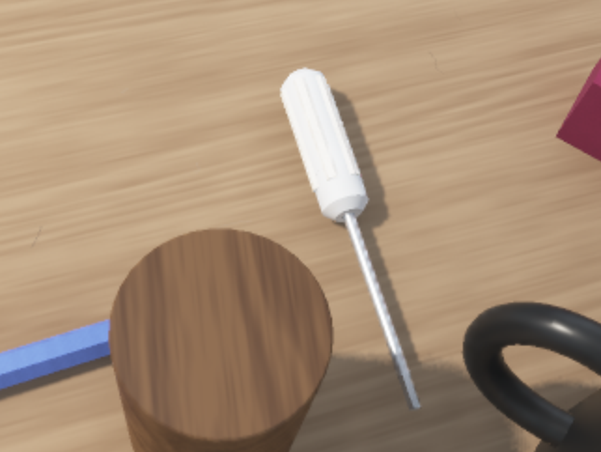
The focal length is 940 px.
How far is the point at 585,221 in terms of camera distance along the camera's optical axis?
11.85 inches

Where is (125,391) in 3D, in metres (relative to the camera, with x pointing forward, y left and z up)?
(0.183, 0.034, -0.032)

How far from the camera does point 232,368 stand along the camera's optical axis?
187 mm

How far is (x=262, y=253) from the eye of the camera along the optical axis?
0.198 meters

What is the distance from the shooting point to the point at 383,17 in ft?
1.071

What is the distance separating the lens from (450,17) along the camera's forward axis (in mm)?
330

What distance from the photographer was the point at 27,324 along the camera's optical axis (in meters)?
0.266

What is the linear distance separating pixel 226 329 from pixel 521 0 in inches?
7.88

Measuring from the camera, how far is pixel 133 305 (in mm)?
190

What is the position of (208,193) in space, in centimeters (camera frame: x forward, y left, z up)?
(29.0, 2.8, 1.0)

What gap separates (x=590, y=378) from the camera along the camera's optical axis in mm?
278
